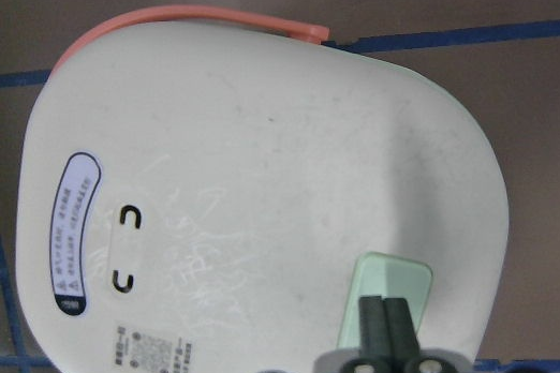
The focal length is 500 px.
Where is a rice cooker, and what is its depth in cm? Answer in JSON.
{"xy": [269, 211], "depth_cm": 16.7}
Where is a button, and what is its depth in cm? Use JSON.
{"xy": [403, 277], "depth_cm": 16.5}
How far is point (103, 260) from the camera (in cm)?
17.9
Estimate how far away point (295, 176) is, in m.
0.164
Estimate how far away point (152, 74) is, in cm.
16.8
